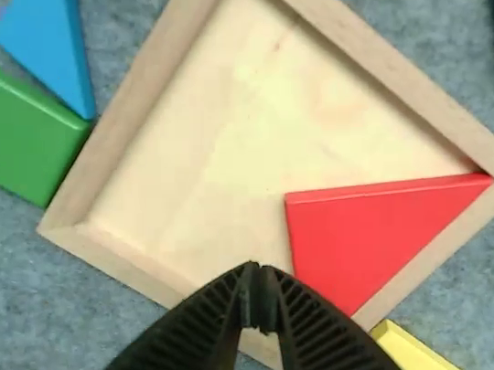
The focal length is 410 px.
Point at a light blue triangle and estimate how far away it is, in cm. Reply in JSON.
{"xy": [45, 37], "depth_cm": 11.8}
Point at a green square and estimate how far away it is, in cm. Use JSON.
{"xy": [22, 132], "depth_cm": 12.8}
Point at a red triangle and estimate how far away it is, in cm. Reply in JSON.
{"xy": [369, 227], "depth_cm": 13.9}
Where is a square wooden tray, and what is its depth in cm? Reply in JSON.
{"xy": [132, 104], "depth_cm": 12.5}
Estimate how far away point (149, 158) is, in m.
0.136
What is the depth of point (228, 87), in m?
0.129
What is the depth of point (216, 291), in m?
0.108
